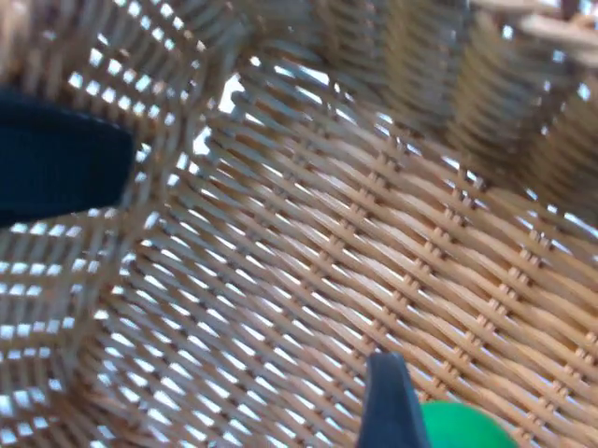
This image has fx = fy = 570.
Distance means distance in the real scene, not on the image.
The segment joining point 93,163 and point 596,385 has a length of 19 centimeters.
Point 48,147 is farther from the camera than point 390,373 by 4 centimeters.
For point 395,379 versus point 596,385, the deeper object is point 596,385.
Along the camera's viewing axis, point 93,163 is 16 centimeters out.
